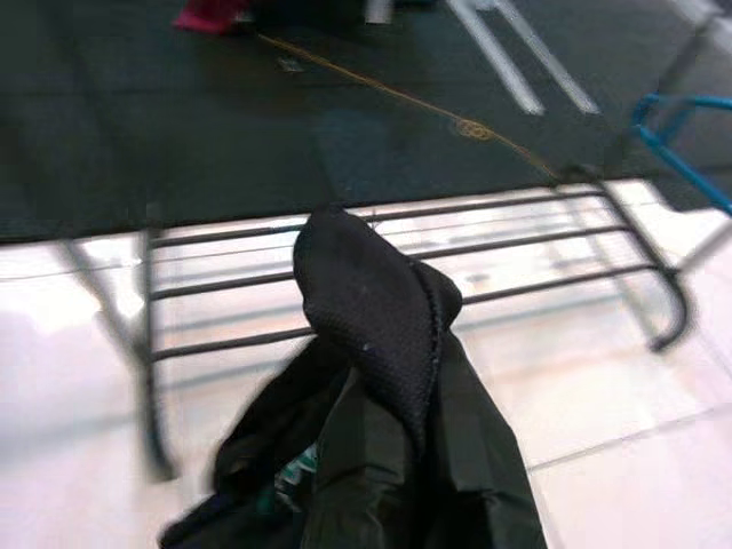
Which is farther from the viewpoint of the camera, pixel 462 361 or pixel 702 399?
pixel 702 399

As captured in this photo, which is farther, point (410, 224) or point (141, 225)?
point (410, 224)

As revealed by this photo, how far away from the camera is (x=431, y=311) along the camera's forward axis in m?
0.078

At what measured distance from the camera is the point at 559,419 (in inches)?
32.46

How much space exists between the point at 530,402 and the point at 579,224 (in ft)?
1.613

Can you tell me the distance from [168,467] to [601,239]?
3.297ft

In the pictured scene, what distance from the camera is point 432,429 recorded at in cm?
6.7

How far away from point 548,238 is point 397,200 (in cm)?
33.1

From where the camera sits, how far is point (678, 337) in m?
0.903

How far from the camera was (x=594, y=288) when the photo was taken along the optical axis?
1.003 metres

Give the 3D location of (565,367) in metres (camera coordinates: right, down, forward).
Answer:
(0.374, 0.181, 0.882)

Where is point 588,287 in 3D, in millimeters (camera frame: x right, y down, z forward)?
(475, 32, 1002)

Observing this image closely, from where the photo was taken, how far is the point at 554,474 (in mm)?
772

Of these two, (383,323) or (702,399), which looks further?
(702,399)

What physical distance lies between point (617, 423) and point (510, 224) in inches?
18.40

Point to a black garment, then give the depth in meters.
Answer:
(389, 344), 0.072 meters

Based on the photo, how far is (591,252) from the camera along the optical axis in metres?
1.062

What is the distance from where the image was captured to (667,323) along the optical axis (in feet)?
3.238
